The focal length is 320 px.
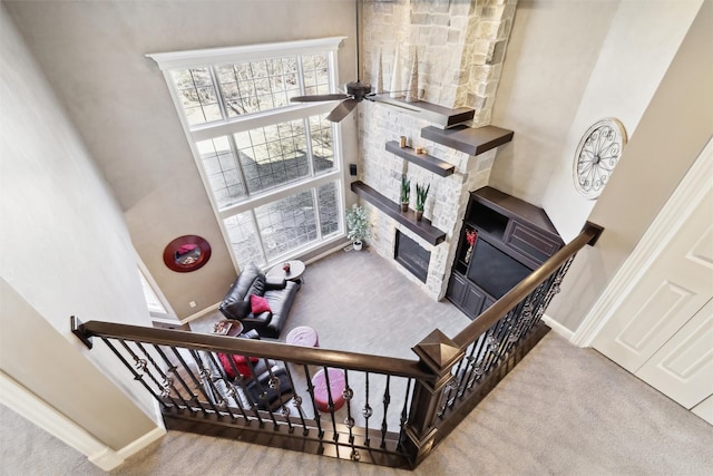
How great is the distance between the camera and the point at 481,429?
204 centimetres

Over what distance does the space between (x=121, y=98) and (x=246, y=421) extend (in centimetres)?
384

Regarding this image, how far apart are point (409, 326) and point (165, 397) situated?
157 inches

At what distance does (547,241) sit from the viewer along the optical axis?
3725mm

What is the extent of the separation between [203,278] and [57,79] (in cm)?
326

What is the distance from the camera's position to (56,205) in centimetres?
209

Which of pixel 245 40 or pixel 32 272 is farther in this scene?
pixel 245 40

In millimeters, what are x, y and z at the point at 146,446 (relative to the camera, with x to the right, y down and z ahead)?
(-1341, 1331, 2023)

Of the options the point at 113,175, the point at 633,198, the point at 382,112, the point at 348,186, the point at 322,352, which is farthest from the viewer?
the point at 348,186

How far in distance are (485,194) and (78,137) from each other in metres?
5.01

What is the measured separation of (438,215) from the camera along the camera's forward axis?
196 inches

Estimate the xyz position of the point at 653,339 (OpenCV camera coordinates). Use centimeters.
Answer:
(205, 70, 219)

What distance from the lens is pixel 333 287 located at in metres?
6.23

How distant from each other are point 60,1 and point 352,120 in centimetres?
384

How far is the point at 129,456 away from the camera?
1979mm

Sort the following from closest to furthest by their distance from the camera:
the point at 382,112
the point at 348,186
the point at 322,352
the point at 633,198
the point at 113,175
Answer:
the point at 322,352 → the point at 633,198 → the point at 113,175 → the point at 382,112 → the point at 348,186

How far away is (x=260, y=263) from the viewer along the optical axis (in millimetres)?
6176

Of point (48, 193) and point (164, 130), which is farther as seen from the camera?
point (164, 130)

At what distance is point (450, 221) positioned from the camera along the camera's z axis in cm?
479

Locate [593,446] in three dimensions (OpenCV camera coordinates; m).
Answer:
(1.49, 1.31, 1.99)

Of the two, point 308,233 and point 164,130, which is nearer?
point 164,130

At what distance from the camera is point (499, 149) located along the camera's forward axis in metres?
4.24

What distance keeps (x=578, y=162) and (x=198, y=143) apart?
4722 mm
